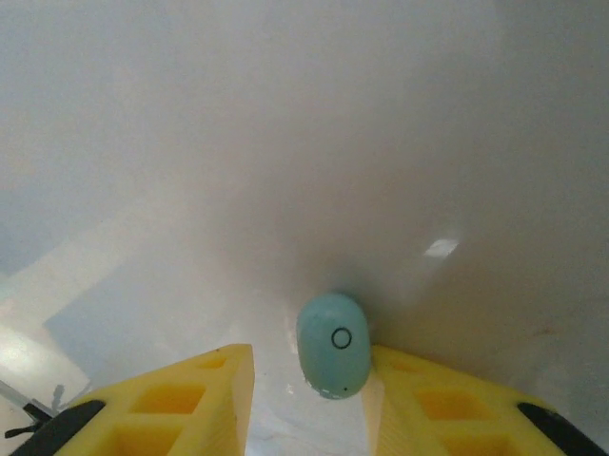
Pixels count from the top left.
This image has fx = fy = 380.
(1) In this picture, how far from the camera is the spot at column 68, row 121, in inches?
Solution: Approx. 3.8 inches.
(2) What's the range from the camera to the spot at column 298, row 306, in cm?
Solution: Approx. 9.2 centimetres.
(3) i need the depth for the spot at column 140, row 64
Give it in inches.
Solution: Approx. 2.9 inches.
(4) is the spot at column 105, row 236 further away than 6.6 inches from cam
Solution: No.
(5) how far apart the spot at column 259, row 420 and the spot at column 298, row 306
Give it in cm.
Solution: Approx. 8.2 centimetres.
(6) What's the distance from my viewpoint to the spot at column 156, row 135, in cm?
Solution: Approx. 8.2 centimetres.
